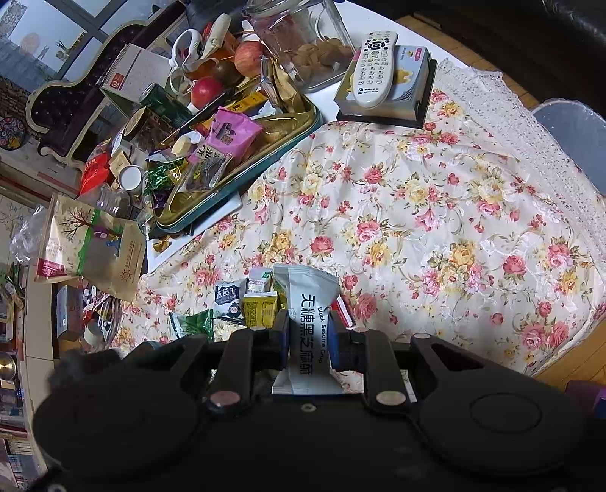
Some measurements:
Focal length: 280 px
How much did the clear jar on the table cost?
Can't tell from the photo.
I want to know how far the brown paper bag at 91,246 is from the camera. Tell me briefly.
The brown paper bag at 91,246 is at a depth of 40.1 cm.
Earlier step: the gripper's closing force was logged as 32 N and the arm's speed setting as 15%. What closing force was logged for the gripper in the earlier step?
The logged closing force was 32 N.
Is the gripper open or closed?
Closed on a packet.
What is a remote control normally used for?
It is used to operate a device such as a television from a distance.
